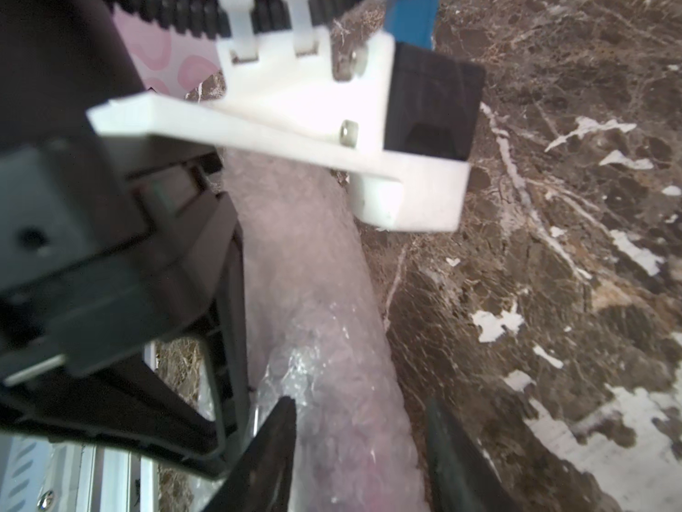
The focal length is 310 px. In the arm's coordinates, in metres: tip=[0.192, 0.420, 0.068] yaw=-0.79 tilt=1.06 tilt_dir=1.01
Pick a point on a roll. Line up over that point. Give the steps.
Roll: at (326, 343)
Going straight down, the gripper lands at: (367, 414)
Error right in the picture ~ -0.015 m
Error up in the picture ~ 0.022 m
Picture right, in the arm's axes = (cos(yaw), sin(yaw)) = (cos(-0.79), sin(-0.79)) = (0.704, -0.710)
Picture up, in the arm's axes = (-sin(yaw), cos(yaw)) = (0.710, 0.704)
Move = error right * picture right + error up * picture up = -0.015 * (0.704, -0.710) + 0.022 * (0.710, 0.704) = (0.005, 0.026) m
New position = tip + move = (0.192, 0.420) + (0.005, 0.026) = (0.197, 0.446) m
Distance to move = sqrt(0.005**2 + 0.026**2) = 0.026 m
Lined up before moving (within 0.02 m)? 0.026 >= 0.02, so no
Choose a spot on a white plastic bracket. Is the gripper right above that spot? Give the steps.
White plastic bracket: at (302, 116)
Going straight down, the gripper lands at: (367, 414)
Error right in the picture ~ 0.005 m (as if seen from straight overhead; perspective puts the point's pixel left of the landing spot)
Error up in the picture ~ 0.062 m
Picture right, in the arm's axes = (cos(yaw), sin(yaw)) = (cos(-0.79), sin(-0.79)) = (0.704, -0.710)
Picture up, in the arm's axes = (-sin(yaw), cos(yaw)) = (0.710, 0.704)
Move = error right * picture right + error up * picture up = 0.005 * (0.704, -0.710) + 0.062 * (0.710, 0.704) = (0.048, 0.040) m
New position = tip + move = (0.192, 0.420) + (0.048, 0.040) = (0.240, 0.460) m
Distance to move = sqrt(0.048**2 + 0.040**2) = 0.062 m
Lined up (within 0.02 m)? 0.062 >= 0.02, so no
